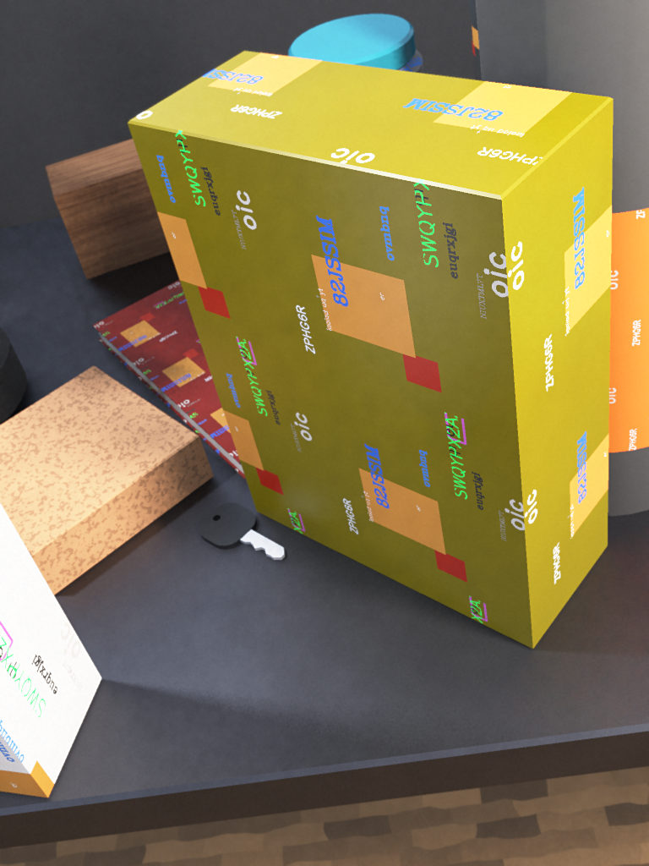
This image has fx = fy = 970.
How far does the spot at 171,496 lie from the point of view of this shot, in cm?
~49.2 centimeters
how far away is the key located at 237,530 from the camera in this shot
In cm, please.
~47.1 centimeters
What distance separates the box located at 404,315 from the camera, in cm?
~31.6 centimeters
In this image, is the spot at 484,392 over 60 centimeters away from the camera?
no
